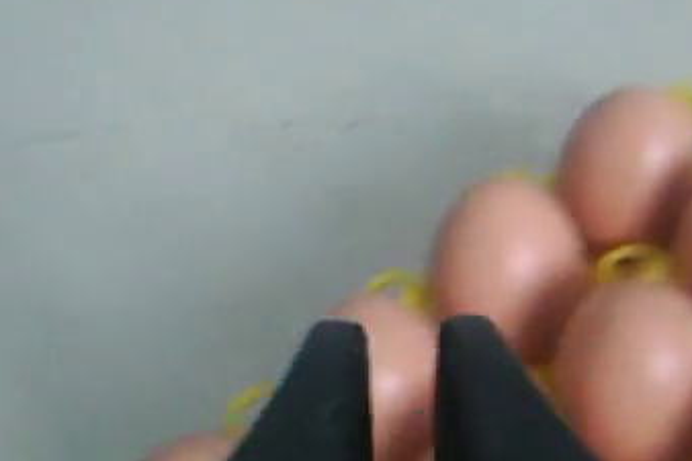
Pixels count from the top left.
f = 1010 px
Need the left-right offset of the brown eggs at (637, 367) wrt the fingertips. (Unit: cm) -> 5.8cm to the right or so.
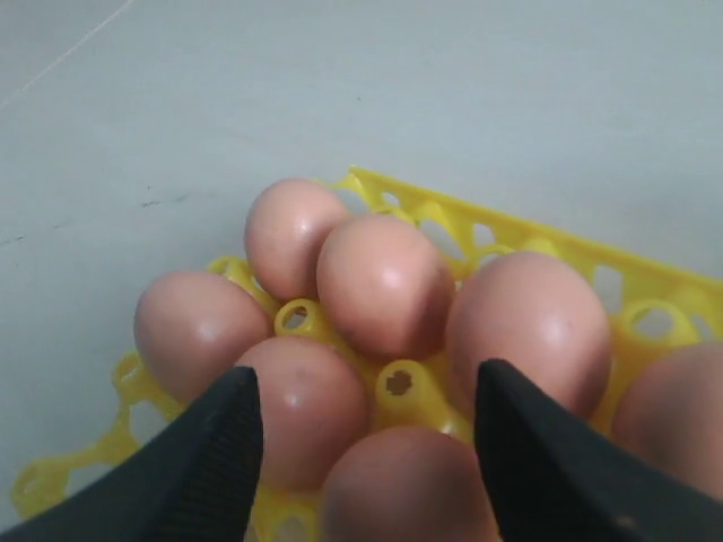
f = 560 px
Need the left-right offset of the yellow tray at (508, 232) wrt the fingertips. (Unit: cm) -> 5.2cm to the right or so.
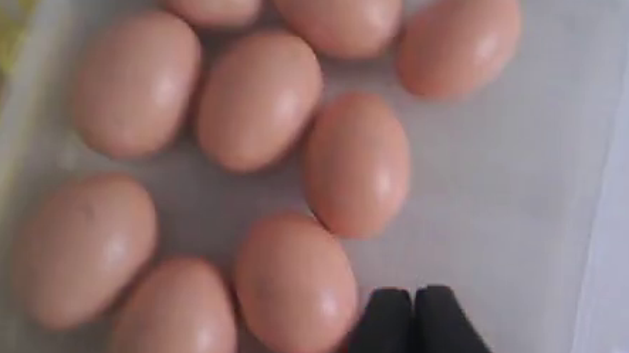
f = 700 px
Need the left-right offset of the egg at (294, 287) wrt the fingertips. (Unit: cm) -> 3.7cm to the left or so.
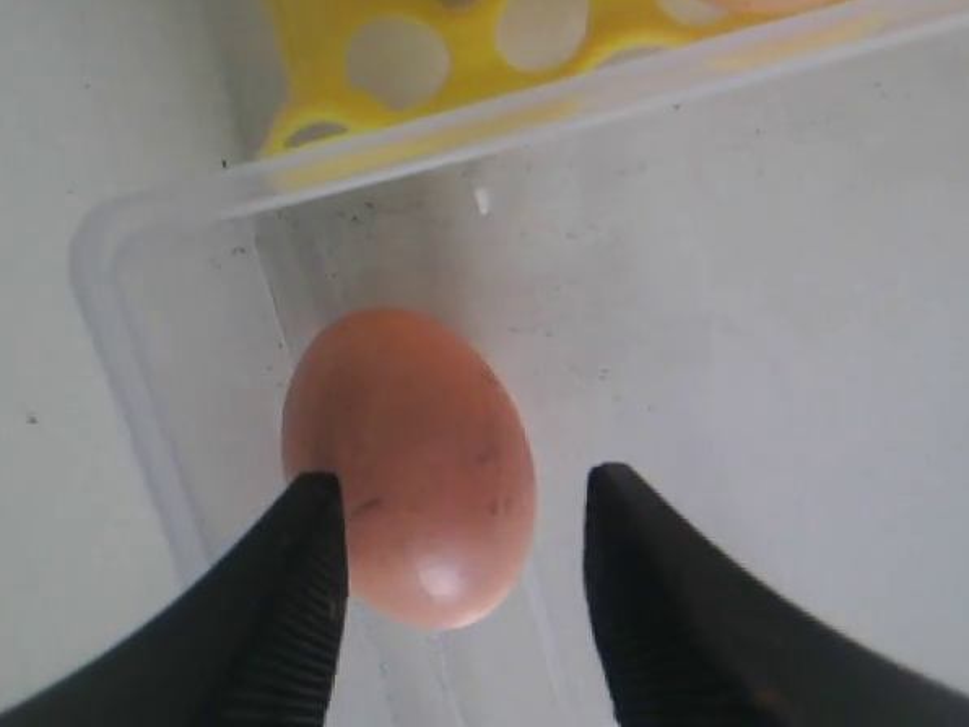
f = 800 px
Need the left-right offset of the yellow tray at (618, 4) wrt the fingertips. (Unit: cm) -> 2.3cm to the right or so.
